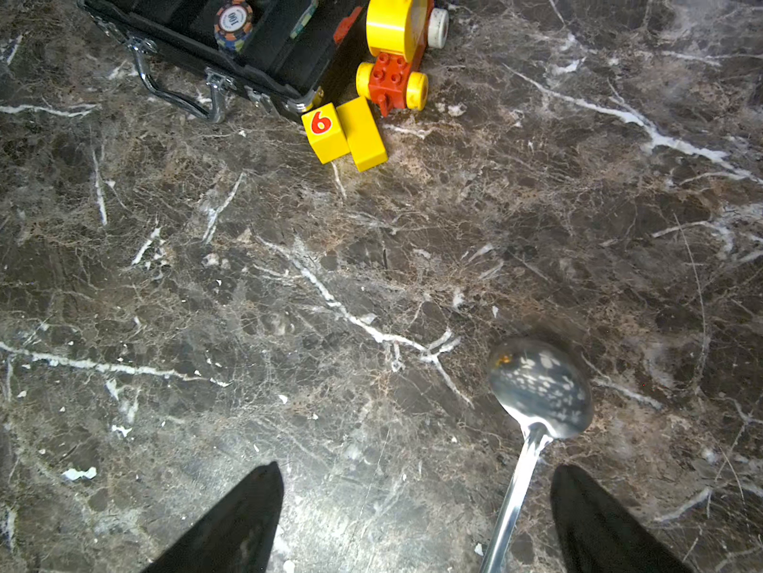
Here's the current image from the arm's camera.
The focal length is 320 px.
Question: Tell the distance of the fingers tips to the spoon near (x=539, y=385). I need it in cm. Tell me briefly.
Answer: Close to 14.5 cm.

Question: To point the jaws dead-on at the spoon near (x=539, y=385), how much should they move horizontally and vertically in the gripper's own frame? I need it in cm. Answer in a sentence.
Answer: Move 8.3 cm right and 5.8 cm down.

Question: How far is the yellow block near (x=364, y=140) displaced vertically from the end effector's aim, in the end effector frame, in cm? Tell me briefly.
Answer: Target offset 7.5 cm up.

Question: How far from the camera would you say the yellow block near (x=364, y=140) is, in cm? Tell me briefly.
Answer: About 28.1 cm from the camera.

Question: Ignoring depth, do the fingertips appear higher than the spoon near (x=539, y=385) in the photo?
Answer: No.

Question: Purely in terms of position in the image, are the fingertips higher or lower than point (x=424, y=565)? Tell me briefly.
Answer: The fingertips are higher in the image.

